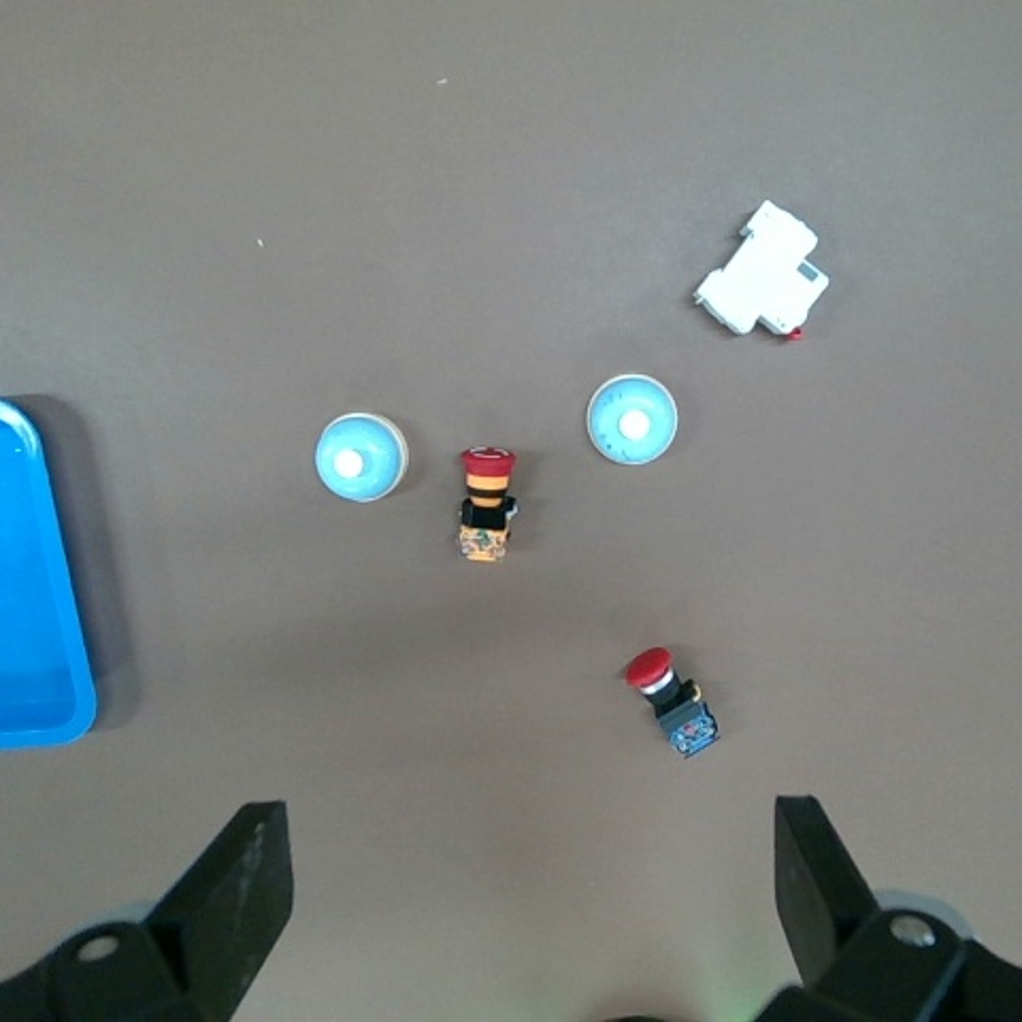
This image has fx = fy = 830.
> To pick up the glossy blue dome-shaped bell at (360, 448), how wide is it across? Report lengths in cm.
Approximately 6.2 centimeters
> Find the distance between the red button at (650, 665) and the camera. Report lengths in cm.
Approximately 61.0 centimeters
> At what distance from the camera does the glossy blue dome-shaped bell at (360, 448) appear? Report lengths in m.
Approximately 0.565 meters
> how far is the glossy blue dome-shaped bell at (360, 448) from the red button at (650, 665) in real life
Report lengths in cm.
Approximately 26.0 centimeters
